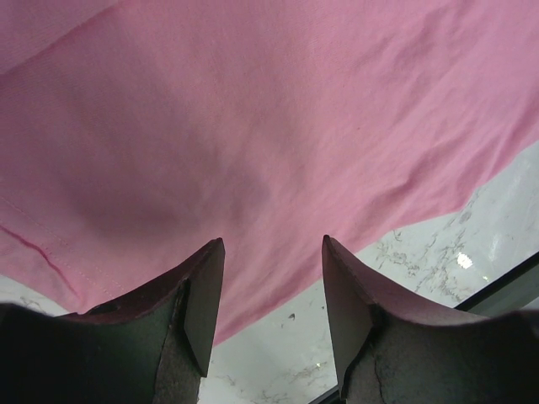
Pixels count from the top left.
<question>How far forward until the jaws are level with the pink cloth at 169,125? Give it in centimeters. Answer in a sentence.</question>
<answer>Counting only the direction the gripper points, the pink cloth at 169,125 is ahead of the jaw tips by 2.4 cm.</answer>
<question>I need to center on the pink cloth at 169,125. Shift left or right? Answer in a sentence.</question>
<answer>To bring the tool in line with the pink cloth at 169,125, nudge it left.</answer>
